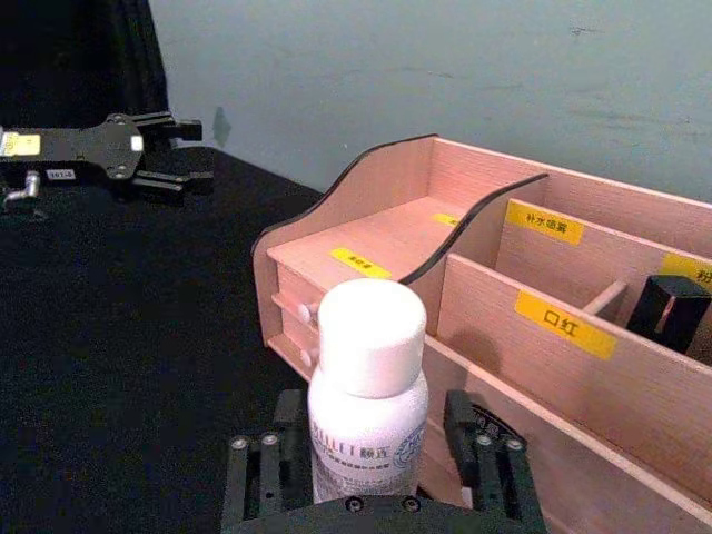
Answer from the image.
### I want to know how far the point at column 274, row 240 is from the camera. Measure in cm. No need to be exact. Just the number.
31

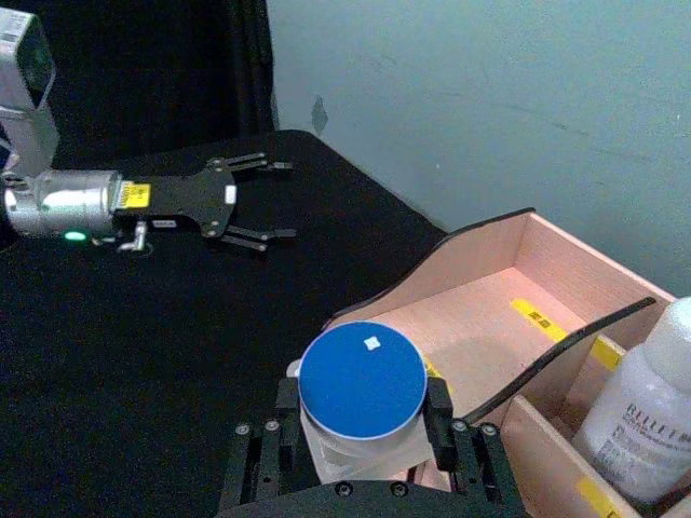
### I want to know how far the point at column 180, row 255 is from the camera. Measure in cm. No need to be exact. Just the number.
52

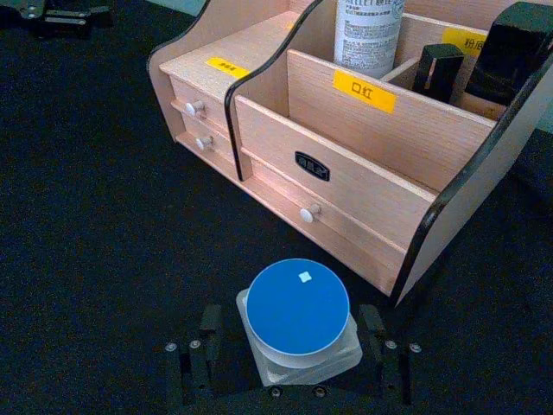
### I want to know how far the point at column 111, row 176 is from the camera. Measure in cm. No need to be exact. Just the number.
34

